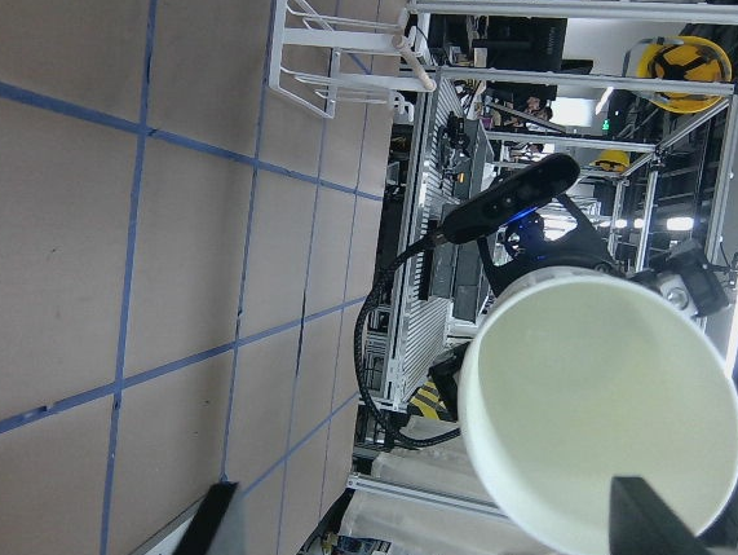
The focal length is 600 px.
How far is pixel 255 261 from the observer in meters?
0.83

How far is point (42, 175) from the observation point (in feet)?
1.48

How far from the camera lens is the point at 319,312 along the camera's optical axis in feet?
3.68

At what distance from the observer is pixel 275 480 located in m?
1.02

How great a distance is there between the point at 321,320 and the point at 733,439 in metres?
0.96

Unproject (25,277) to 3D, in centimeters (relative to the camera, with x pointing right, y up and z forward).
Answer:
(-25.5, 0.0, 44.7)

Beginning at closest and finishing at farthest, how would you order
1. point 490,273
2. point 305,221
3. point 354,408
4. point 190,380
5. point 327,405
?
1. point 490,273
2. point 190,380
3. point 305,221
4. point 327,405
5. point 354,408

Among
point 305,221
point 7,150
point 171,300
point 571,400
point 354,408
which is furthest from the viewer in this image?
point 354,408

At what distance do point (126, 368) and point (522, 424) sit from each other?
0.45 m

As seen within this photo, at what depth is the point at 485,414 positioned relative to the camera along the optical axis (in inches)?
9.40

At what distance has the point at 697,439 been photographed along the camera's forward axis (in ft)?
0.70

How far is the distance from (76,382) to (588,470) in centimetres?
44.1

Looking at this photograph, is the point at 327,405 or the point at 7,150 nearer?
the point at 7,150

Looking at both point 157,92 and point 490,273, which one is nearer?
point 490,273

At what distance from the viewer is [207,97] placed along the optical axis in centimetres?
65.1

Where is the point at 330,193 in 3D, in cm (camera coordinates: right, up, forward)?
(-7.0, 15.2, 108.5)

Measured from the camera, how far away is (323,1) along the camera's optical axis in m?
0.93

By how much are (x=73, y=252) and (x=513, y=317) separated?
0.39 metres

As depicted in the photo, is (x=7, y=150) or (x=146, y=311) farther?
(x=146, y=311)

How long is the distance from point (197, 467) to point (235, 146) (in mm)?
398

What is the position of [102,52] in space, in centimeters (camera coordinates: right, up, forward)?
(-21.7, 18.3, 49.0)

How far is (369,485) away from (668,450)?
1.49 m

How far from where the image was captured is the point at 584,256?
0.32 m
